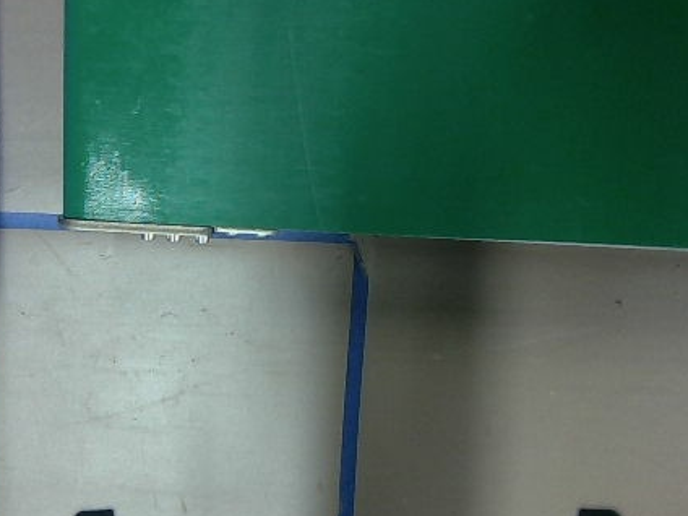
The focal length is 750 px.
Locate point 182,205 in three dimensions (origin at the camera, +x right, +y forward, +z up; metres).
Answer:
(-0.083, 0.380, 0.027)

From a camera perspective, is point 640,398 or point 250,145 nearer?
point 250,145

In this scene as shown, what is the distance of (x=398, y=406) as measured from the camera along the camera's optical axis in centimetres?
47.7

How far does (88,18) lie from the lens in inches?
14.38

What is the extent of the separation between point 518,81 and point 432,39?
0.048 meters

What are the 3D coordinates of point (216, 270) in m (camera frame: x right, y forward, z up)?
(-0.078, 0.457, -0.007)

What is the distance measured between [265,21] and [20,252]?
8.21 inches

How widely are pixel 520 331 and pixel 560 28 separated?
0.185 meters

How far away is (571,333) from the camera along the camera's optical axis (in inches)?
18.80

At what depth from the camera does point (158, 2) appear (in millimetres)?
367

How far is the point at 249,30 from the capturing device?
0.372 m

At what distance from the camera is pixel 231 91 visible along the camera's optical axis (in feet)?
1.232

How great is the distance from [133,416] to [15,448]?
78 mm

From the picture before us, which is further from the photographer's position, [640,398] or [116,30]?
[640,398]

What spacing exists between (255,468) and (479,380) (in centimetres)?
15.2

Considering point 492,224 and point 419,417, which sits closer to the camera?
point 492,224

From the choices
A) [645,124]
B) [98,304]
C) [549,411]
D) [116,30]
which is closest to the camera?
[116,30]

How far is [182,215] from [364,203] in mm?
93

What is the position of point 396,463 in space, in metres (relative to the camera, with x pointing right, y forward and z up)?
(0.033, 0.482, -0.130)

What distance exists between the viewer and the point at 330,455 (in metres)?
0.478

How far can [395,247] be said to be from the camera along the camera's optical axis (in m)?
0.462

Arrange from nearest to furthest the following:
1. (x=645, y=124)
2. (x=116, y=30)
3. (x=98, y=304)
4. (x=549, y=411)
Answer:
(x=116, y=30), (x=645, y=124), (x=98, y=304), (x=549, y=411)

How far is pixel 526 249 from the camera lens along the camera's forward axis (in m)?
0.468
